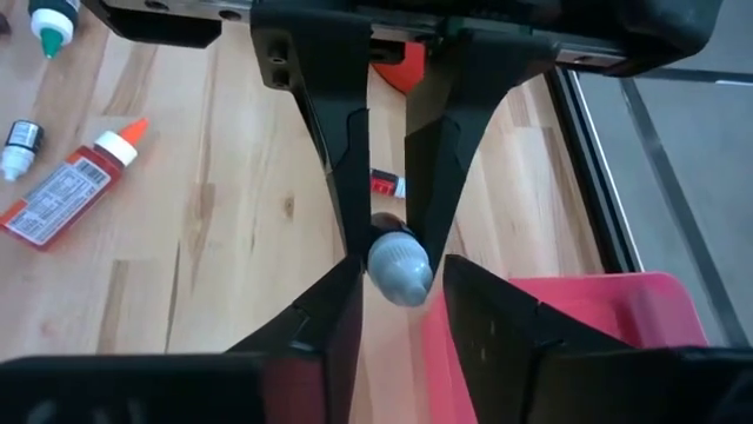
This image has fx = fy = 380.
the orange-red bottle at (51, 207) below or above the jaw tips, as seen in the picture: above
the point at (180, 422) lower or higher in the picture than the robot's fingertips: lower
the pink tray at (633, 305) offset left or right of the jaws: 20 centimetres to the right
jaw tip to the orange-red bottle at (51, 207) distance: 28 centimetres
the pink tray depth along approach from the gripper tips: 16 centimetres
